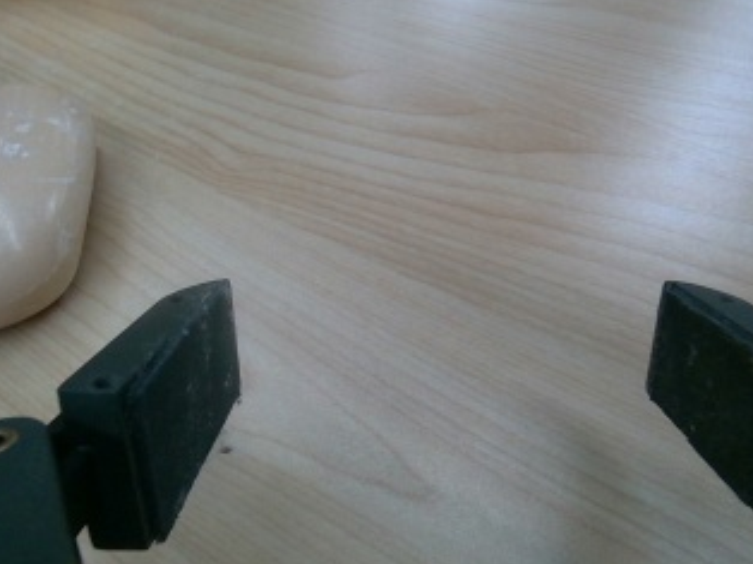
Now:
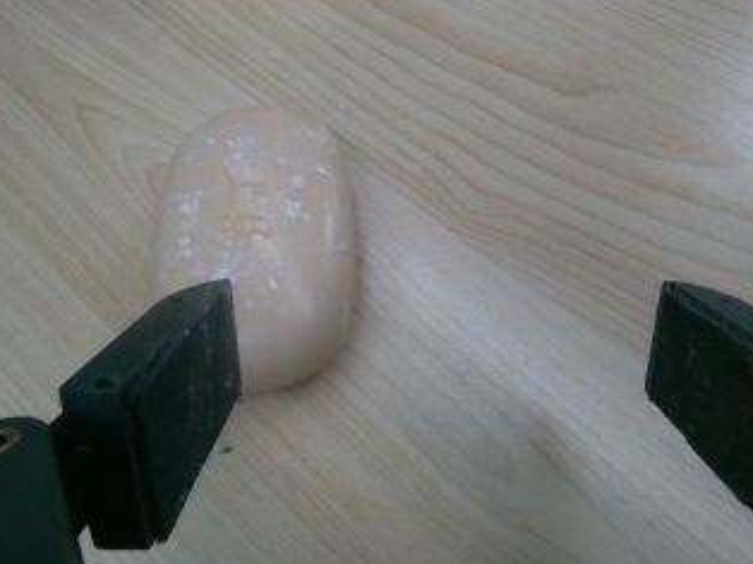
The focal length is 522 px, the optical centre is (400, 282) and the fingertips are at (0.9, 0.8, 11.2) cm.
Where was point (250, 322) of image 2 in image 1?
out of view
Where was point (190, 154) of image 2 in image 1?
out of view
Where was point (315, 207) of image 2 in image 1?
[37, 148]
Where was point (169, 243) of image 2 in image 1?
out of view
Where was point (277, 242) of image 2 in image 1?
out of view
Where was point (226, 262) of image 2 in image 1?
out of view
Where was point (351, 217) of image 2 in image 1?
[89, 165]
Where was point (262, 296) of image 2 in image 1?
out of view
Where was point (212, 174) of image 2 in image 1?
out of view
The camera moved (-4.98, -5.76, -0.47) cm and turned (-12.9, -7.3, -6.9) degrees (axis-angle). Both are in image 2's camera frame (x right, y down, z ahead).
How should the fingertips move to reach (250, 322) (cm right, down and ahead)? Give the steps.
Match in image 1: out of view, so can't triangulate
Depth by eye ≈ 12.8 cm
Right of the camera = (x − centre x) × depth / focal length = (250 − 400) × 12.8 / 522 = -3.7 cm
Down from the camera = (y − centre y) × depth / focal length = (322 − 282) × 12.8 / 522 = 1.0 cm
Offset = (right, down, depth) − fingertips = (-3.7, 1.0, 12.8) − (0.9, 0.8, 11.2) = (-4.6, 0.2, 1.6) cm
Would closing now pinch that exact spot? maybe
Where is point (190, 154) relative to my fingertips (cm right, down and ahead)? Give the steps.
Match in image 1: out of view, so can't triangulate
Depth by eye ≈ 15.2 cm
Right of the camera = (x − centre x) × depth / focal length = (190 − 400) × 15.2 / 522 = -6.1 cm
Down from the camera = (y − centre y) × depth / focal length = (154 − 282) × 15.2 / 522 = -3.7 cm
Offset = (right, down, depth) − fingertips = (-6.1, -3.7, 15.2) − (0.9, 0.8, 11.2) = (-7.0, -4.5, 4.0) cm
Would closing now pinch that exact spot? no
